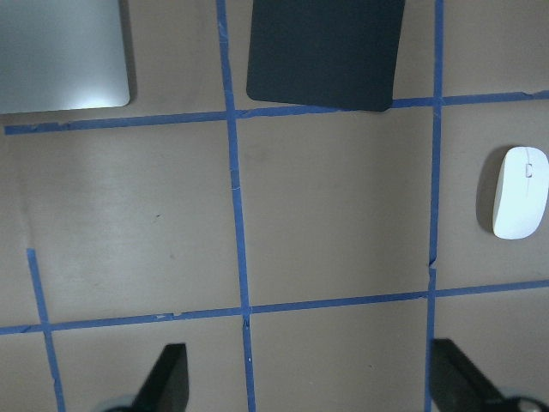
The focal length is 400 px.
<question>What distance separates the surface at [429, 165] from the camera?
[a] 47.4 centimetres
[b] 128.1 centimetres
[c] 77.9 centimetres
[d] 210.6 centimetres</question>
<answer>[a] 47.4 centimetres</answer>
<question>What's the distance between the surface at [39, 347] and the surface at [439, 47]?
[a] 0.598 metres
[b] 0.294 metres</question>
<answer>[a] 0.598 metres</answer>
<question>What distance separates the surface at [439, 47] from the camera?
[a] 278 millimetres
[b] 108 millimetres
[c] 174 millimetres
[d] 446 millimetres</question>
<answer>[d] 446 millimetres</answer>
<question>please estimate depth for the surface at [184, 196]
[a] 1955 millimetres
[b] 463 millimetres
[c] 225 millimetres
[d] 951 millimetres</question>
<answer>[b] 463 millimetres</answer>
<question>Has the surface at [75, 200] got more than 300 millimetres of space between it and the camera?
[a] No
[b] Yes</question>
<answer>[b] Yes</answer>
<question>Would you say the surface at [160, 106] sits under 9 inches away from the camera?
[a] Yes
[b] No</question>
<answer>[b] No</answer>
